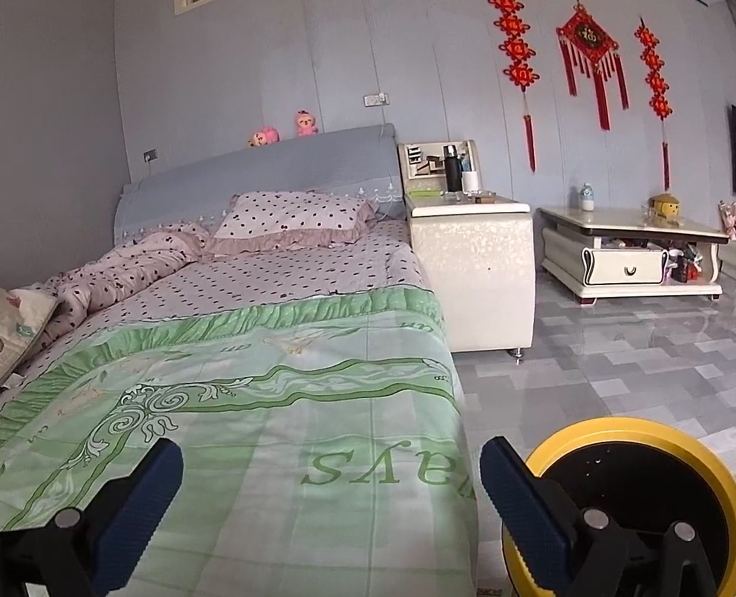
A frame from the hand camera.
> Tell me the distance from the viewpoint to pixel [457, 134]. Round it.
~2.2 meters
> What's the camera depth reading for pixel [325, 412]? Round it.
~0.5 meters
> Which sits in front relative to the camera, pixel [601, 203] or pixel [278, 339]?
pixel [278, 339]
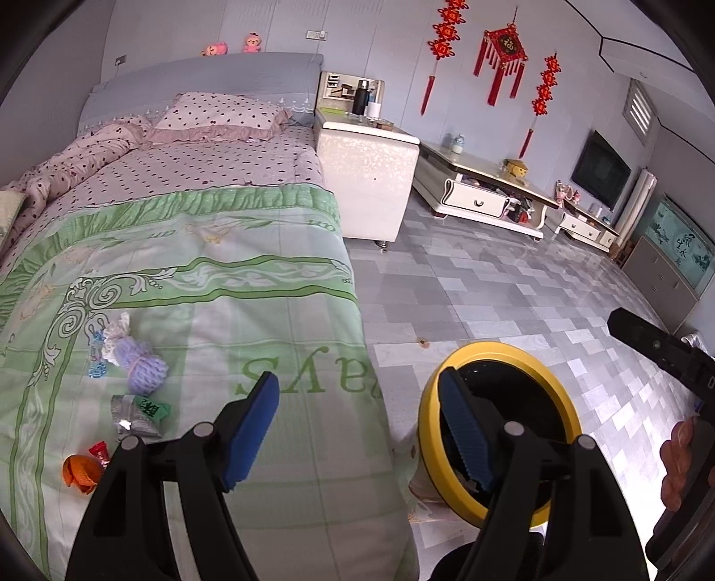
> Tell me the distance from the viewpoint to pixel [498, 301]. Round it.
~1.3 meters
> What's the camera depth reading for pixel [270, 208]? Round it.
~0.6 meters
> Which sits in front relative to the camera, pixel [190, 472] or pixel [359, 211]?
pixel [190, 472]
